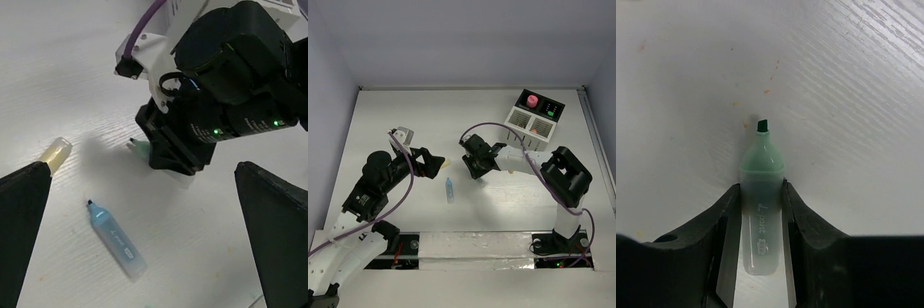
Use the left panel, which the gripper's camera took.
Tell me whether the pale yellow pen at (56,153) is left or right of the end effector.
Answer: left
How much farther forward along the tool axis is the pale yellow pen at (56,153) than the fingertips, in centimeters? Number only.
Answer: 13.7
